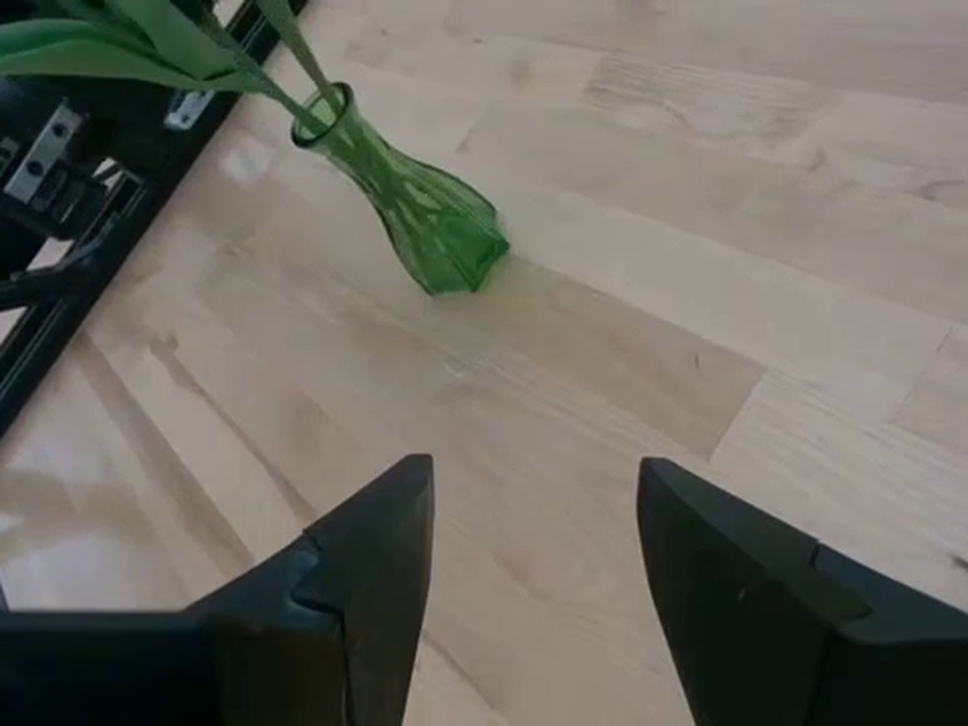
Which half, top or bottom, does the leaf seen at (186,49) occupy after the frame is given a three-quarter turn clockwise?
Bottom.
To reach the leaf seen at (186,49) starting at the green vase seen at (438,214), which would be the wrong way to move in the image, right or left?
Right.
